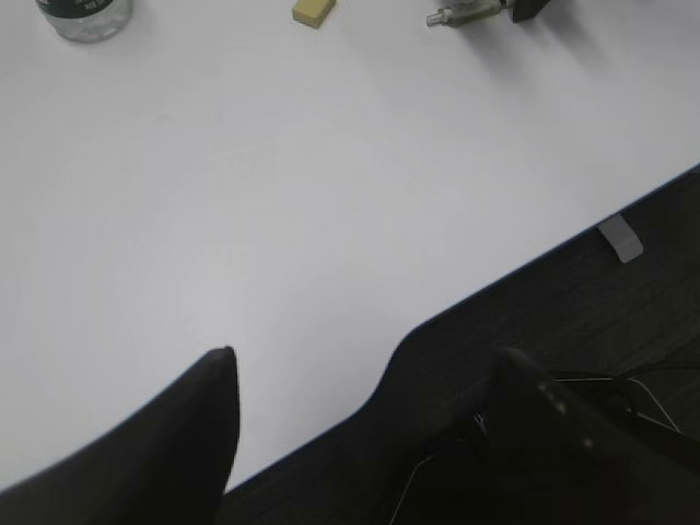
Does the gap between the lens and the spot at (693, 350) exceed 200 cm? No.
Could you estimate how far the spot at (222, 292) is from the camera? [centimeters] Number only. 32.7
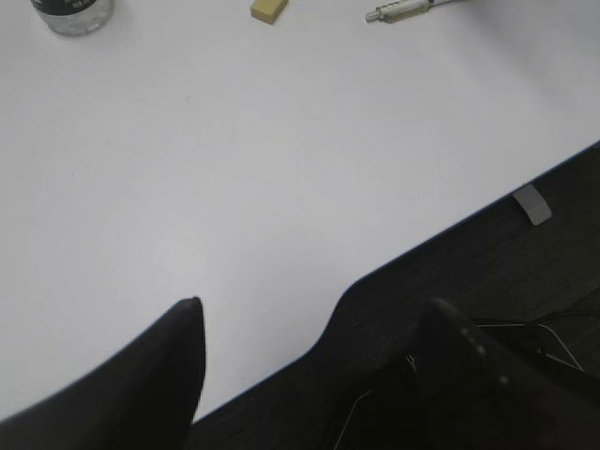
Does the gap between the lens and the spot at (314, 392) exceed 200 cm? No.
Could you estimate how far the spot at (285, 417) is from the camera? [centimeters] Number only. 91.7
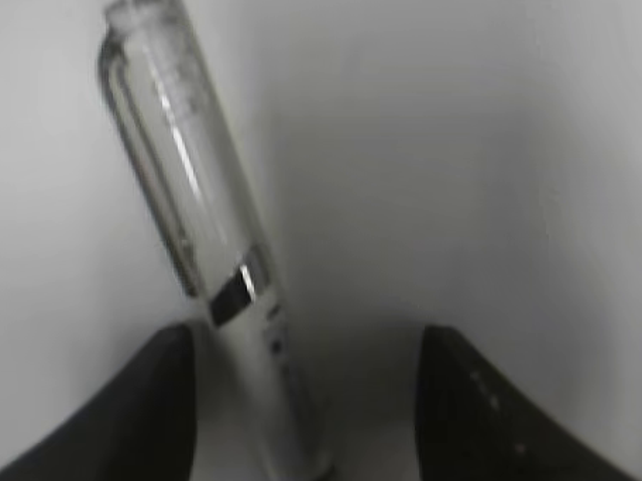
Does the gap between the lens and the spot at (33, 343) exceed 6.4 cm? Yes.
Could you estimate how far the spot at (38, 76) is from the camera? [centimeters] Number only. 11.0
